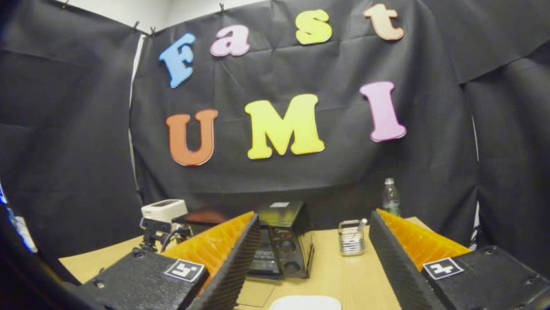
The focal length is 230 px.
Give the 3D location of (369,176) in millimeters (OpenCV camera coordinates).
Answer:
(397, 115, 891)

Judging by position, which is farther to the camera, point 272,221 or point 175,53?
point 175,53

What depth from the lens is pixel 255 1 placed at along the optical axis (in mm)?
1184

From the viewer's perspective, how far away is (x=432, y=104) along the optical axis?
778 millimetres

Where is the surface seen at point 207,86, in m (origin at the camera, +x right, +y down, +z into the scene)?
(-0.393, -0.419, 1.167)

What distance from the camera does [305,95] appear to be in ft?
3.394

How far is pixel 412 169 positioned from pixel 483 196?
0.390 meters

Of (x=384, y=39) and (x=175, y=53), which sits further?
(x=175, y=53)

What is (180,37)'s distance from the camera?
1265 mm

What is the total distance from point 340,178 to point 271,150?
13.75 inches

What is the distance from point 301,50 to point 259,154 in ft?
2.137

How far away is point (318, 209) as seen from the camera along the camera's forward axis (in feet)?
3.088

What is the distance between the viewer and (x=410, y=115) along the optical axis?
0.827m

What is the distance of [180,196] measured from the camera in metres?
1.083

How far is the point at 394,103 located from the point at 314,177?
51.6cm

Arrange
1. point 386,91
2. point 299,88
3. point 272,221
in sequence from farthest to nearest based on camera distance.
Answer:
point 299,88
point 386,91
point 272,221

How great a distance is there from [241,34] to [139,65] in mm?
834

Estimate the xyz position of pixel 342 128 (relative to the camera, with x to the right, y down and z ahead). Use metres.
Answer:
(0.300, -0.128, 0.945)

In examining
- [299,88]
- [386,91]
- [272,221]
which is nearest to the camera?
[272,221]

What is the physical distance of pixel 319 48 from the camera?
1021 mm

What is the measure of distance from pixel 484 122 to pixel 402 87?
1.383ft

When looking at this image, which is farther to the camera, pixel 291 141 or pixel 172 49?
pixel 172 49

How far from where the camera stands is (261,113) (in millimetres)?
1083
